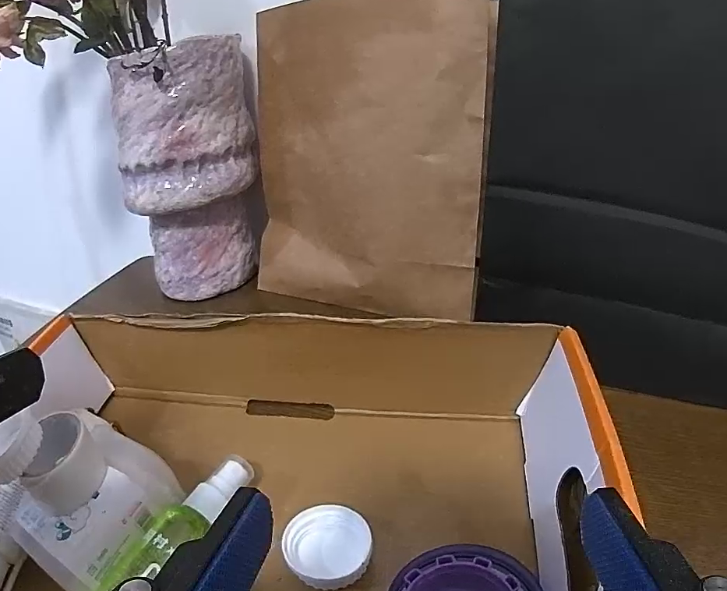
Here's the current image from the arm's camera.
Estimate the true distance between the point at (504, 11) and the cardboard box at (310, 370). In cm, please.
24.1 centimetres
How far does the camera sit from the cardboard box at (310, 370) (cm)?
27.9 centimetres
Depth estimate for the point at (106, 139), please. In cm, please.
53.8 centimetres
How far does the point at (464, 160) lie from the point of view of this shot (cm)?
32.3 centimetres
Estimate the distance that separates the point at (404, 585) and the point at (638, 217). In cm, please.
23.8 centimetres
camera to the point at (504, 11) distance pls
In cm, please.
23.4 centimetres
